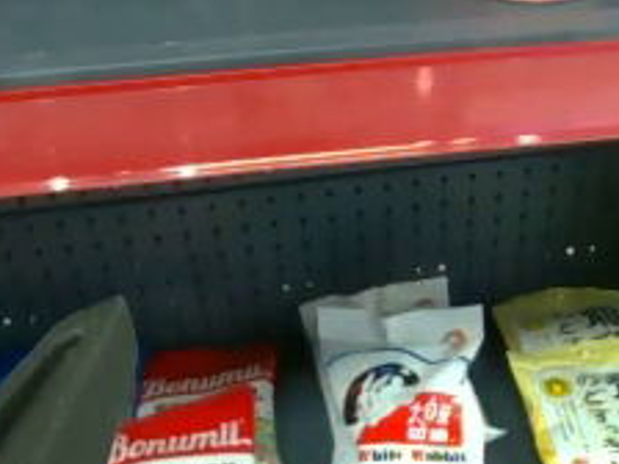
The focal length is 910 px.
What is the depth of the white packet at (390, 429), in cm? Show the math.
Real size ≈ 12.9 cm
Endpoints: (332, 429), (487, 429)
Apparent size = 487 − 332 = 155 px
Depth = focal length × real size ÷ apparent size = 910 × 12.9 ÷ 155 = 75.7 cm
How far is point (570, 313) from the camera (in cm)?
88.5
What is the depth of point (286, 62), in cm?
36.0
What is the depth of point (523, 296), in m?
0.91
